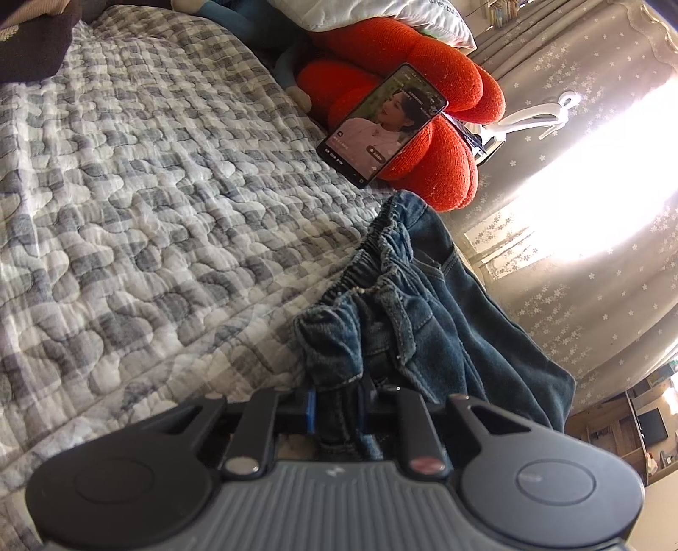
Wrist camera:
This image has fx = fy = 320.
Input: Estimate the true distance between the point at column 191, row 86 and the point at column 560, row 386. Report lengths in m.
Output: 0.563
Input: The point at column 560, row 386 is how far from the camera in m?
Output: 0.327
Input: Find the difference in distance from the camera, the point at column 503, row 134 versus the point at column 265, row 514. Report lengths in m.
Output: 0.992
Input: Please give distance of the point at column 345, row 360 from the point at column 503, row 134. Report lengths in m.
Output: 1.343
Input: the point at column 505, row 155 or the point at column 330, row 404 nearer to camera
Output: point at column 330, row 404
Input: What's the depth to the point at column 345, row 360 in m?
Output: 0.127
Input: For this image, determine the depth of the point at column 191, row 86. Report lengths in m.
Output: 0.249
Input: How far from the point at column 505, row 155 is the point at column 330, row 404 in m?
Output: 1.894
